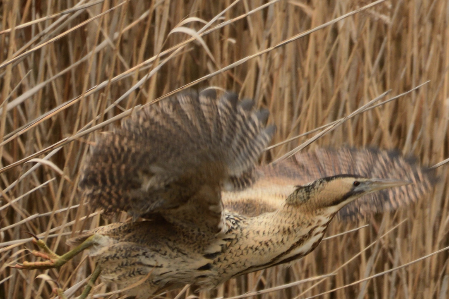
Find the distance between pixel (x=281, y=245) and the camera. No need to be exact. about 1.7 m
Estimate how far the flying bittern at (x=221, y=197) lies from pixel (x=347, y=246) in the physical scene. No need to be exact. about 0.5 m
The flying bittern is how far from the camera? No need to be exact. about 1.6 m
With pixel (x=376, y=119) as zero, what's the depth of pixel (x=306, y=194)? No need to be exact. about -0.3 m
